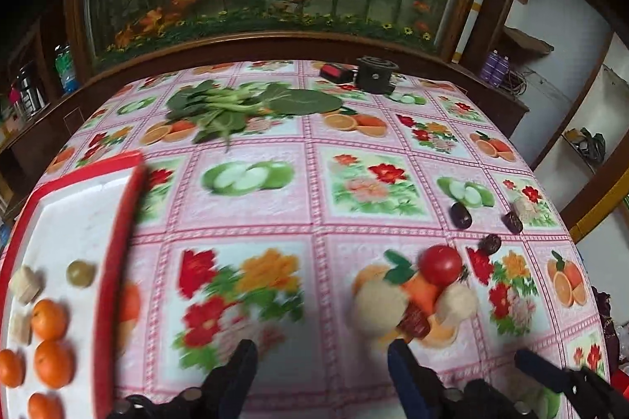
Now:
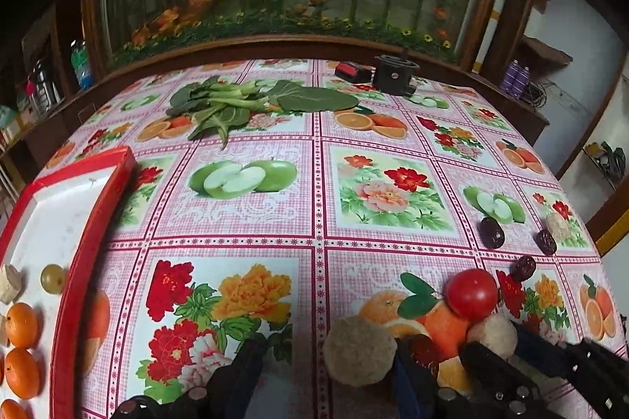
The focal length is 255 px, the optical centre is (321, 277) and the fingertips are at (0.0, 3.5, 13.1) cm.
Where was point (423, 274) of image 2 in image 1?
[402, 251]
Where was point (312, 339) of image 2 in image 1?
[318, 303]
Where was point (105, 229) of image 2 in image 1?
[128, 226]
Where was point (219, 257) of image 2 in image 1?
[237, 244]
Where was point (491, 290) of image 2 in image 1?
[455, 262]
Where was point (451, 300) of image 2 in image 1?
[424, 271]
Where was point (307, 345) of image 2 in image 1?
[315, 308]
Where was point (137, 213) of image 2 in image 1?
[155, 211]
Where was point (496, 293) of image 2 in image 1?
[463, 265]
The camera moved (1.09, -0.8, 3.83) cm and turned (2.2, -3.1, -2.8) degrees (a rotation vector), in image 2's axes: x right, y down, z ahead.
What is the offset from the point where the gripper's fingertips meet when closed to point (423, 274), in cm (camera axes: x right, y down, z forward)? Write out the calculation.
In image 1: (402, 251)
Lens distortion: small
Without the rotation = (402, 251) rotated by (-2.2, 3.1, 2.8) degrees = (418, 265)
Disparity in y = 265 - 274 = -9 px, too small to triangulate
Depth by eye ~ 15.5 cm
Right of the camera ~ 6.6 cm
Down from the camera ~ -0.2 cm
Offset = (right, down, depth) - fingertips = (6.6, -0.2, 15.5) - (0.0, 3.5, 13.1) = (6.6, -3.7, 2.4) cm
Between the fingers? no
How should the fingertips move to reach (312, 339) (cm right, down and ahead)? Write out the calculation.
In image 1: (318, 303)
Lens distortion: small
Without the rotation = (318, 303) rotated by (-2.2, 3.1, 2.8) degrees = (330, 313)
Disparity in y = 313 - 339 = -26 px
Pixels from centre = 313 - 277 = 36 px
Depth = (focal length * move down - pixels from centre * move ahead) / disparity = (255 * (-0.8) - 36 * 3.83) / (-26) = (-204 - 137.88) / (-26) = -341.88 / (-26) = 13.1 cm
Right of the camera = (x - centre x) * depth / focal length = (312 - 321) * 13.1 / 255 = -0.5 cm
Down from the camera = (y - centre y) * depth / focal length = (339 - 277) * 13.1 / 255 = 3.2 cm
Offset = (right, down, depth) - fingertips = (-0.5, 3.2, 13.1) - (0.0, 3.5, 13.1) = (-0.5, -0.3, 0.0) cm
Between the fingers? yes
